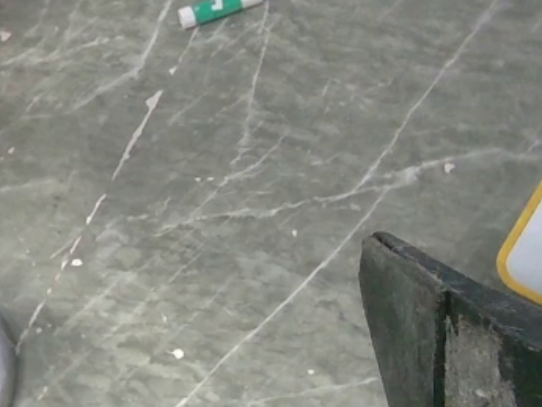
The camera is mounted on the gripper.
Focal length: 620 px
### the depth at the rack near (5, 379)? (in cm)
44.0 cm.

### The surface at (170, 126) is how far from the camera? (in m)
0.543 m.

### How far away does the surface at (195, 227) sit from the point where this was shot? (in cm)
50.5 cm.

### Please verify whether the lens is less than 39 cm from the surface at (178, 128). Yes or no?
No.

